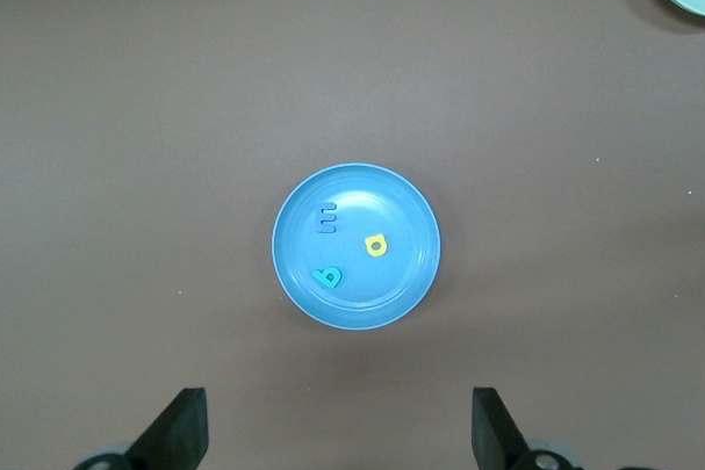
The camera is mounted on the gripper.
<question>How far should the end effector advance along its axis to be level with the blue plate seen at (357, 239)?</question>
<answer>around 38.7 centimetres</answer>
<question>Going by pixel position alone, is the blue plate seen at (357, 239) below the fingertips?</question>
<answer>no</answer>
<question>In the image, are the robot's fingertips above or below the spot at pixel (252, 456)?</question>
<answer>above</answer>
